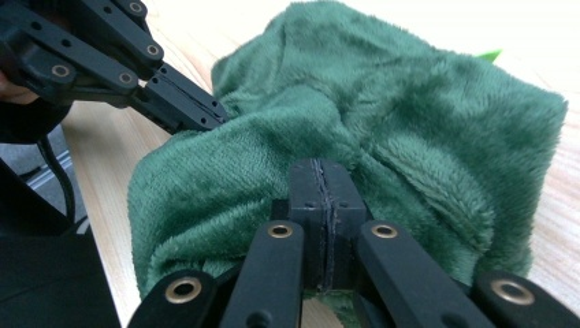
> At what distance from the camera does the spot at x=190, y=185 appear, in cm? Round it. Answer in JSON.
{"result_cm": 9}
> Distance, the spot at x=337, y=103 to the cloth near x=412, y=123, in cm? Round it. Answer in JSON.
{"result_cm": 3}
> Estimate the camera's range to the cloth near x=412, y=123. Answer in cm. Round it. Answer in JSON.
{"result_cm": 11}
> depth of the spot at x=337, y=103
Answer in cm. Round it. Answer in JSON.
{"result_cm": 12}
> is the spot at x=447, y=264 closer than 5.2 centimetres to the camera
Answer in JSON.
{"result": false}
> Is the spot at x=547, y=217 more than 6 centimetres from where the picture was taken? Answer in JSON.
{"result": true}
